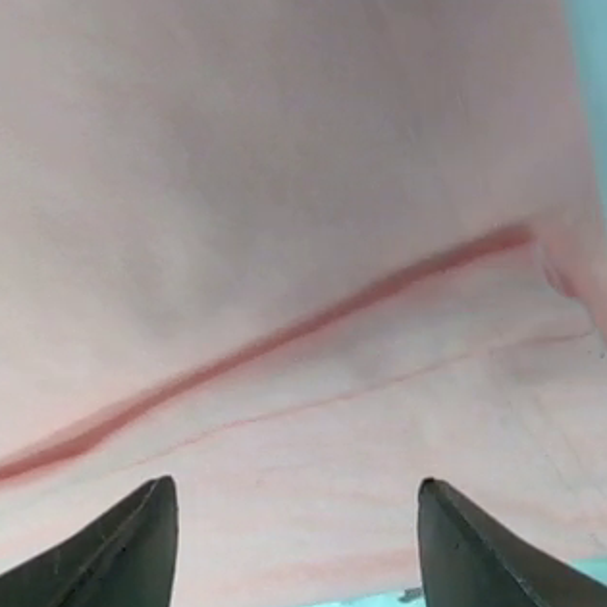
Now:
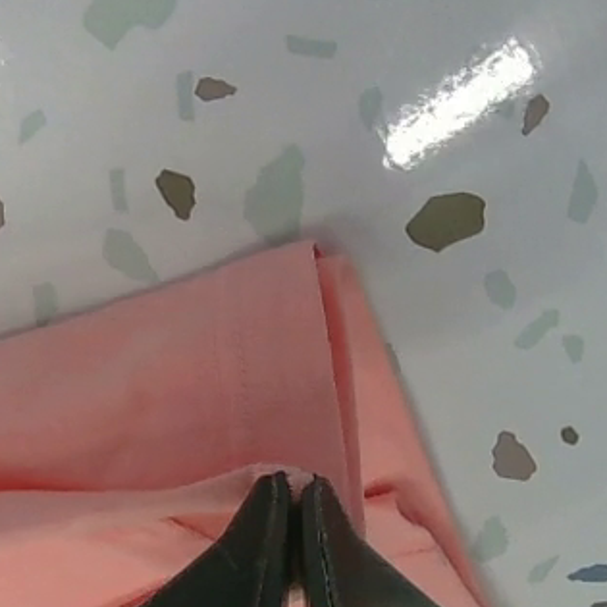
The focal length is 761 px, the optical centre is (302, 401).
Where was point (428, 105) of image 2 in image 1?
out of view
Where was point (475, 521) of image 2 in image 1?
out of view
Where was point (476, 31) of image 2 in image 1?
out of view
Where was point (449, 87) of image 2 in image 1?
out of view
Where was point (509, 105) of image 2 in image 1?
out of view
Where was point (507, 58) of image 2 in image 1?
out of view
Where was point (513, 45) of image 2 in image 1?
out of view
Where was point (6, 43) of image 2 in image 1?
out of view
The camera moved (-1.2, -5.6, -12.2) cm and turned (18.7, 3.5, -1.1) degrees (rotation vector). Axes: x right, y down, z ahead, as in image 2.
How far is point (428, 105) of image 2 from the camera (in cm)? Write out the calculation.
In image 1: out of view, so can't triangulate
Estimated depth ~ 16.8 cm
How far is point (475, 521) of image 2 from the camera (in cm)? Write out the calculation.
In image 1: out of view, so can't triangulate
Estimated depth ~ 24.3 cm
